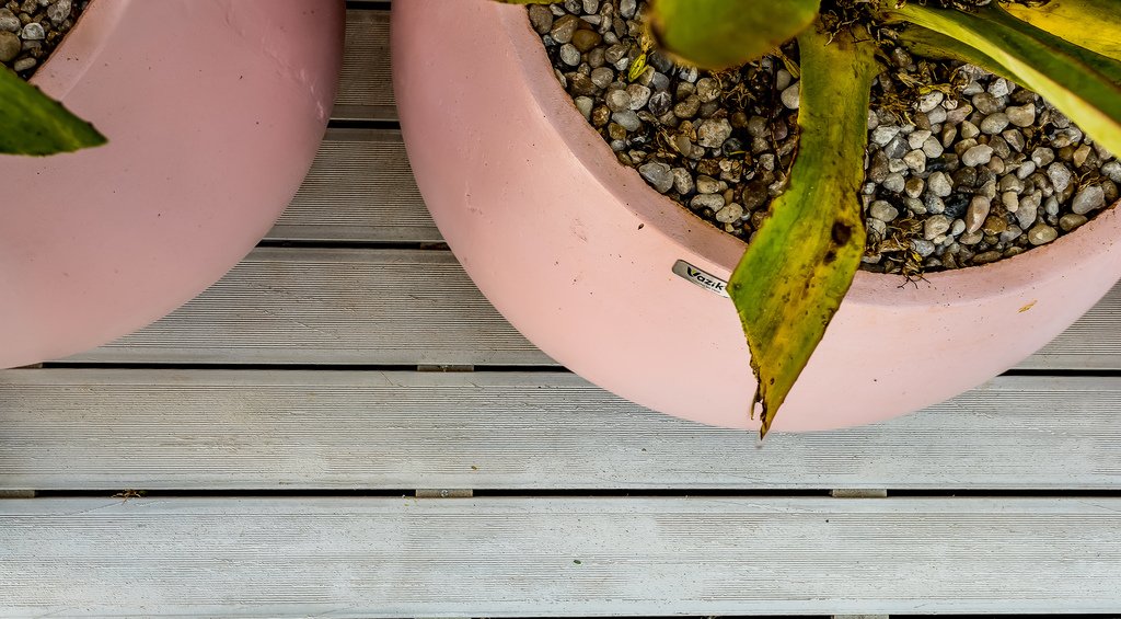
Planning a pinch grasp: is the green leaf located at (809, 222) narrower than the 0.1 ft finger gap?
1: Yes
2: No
2
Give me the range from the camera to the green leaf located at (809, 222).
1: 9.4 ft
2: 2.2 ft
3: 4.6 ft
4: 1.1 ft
3
